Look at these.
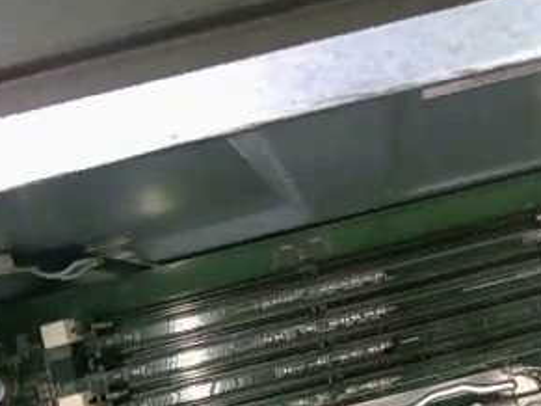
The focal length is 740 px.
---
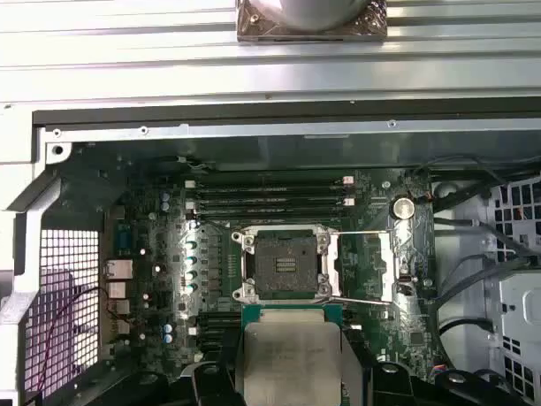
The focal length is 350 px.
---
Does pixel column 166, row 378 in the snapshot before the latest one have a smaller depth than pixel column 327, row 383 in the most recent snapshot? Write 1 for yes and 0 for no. 0
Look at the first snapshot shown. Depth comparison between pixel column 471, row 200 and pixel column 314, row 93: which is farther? Pixel column 471, row 200.
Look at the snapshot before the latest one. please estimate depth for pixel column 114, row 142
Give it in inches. About 2.8 inches.
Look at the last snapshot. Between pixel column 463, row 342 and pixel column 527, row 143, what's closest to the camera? Pixel column 527, row 143.
